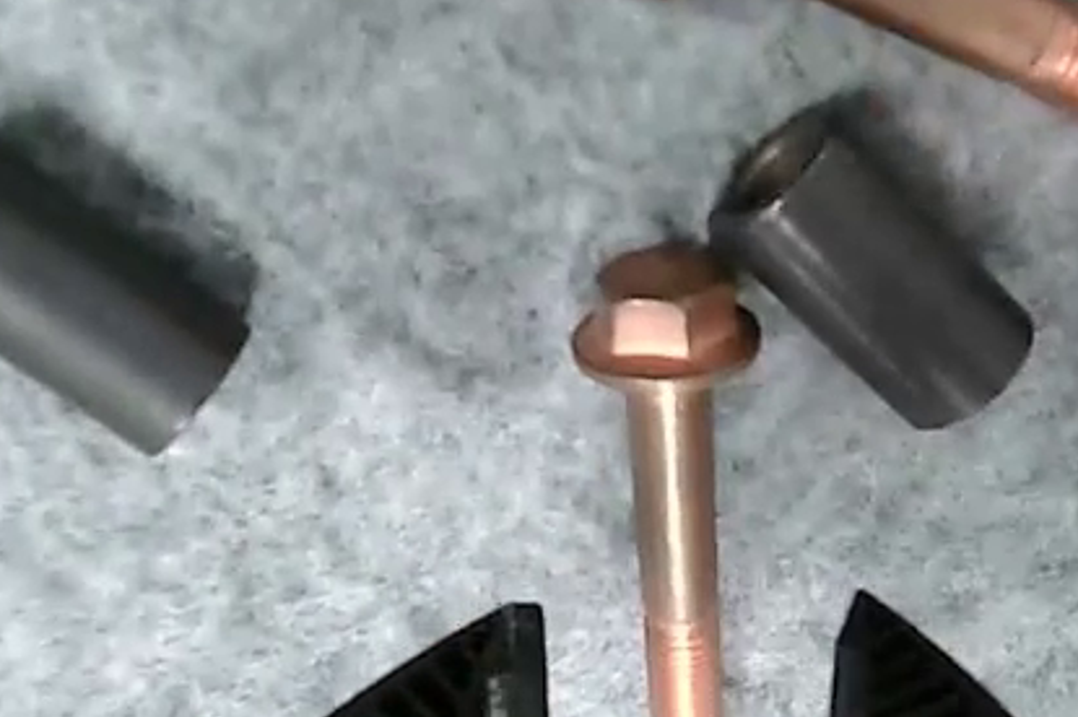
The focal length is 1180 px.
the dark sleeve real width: 18 millimeters.
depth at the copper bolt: 135 millimeters.
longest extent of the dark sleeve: 38 millimeters.
